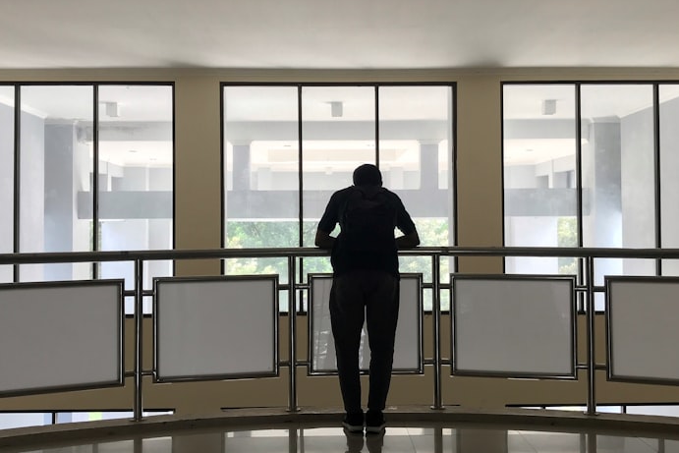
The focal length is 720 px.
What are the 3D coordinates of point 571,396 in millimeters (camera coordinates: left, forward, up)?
(-3702, 11423, -2712)

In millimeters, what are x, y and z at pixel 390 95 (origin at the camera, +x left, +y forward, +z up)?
(-862, 12063, 2199)

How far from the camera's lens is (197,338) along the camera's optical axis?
15.9 feet

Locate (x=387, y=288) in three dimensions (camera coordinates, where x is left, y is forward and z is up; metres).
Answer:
(-0.29, 4.28, -0.37)

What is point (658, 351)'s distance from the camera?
468 centimetres

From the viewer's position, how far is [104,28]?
356 inches

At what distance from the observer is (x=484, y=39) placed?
9600 millimetres

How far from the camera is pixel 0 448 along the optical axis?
425cm

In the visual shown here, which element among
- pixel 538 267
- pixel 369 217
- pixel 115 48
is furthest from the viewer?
pixel 538 267

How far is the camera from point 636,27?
8.98 m

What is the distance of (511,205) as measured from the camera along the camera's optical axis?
12.0 meters

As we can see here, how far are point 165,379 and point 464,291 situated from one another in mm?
2101

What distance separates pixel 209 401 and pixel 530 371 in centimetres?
753

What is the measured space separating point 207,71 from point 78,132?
255 cm

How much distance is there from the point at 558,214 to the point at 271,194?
16.1ft

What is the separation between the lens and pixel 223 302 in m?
4.87

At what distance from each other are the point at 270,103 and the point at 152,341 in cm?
786

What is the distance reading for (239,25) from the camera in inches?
349

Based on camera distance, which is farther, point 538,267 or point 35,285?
point 538,267

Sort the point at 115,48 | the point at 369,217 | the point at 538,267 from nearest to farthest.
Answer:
the point at 369,217, the point at 115,48, the point at 538,267

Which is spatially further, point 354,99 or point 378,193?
point 354,99

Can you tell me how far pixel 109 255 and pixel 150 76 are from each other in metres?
7.64
